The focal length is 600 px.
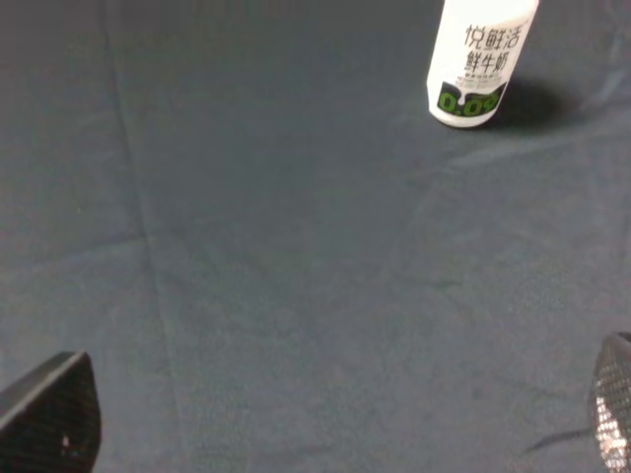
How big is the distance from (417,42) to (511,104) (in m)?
0.092

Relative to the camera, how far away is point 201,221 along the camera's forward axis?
40.0 cm

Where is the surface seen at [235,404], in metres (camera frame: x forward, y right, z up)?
(0.340, -0.045, -0.097)

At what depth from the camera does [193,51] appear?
476mm

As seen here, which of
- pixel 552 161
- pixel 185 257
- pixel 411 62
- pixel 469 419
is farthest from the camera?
pixel 411 62

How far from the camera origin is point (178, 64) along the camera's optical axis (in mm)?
469

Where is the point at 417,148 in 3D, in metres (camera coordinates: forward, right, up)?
(0.434, 0.074, 0.062)

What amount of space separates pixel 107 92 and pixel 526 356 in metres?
0.346

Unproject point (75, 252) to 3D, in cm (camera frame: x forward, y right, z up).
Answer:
(38.5, -15.2, -1.2)

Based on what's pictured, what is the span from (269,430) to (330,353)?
56 millimetres

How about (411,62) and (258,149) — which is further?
(411,62)

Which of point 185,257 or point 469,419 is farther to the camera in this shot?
point 185,257

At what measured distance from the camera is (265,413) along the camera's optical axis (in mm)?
338

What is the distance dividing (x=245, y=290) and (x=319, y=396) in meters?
0.081

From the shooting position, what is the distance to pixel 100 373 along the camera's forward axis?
0.347 m

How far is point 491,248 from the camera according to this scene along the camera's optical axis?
39.3 cm

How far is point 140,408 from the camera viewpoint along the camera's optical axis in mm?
338

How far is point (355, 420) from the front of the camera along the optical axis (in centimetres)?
33.7

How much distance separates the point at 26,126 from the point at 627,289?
42.2 centimetres

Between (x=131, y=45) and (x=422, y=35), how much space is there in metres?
0.233

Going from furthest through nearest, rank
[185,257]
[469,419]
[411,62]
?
[411,62], [185,257], [469,419]

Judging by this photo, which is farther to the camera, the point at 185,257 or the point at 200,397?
the point at 185,257

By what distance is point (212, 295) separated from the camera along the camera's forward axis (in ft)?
1.223
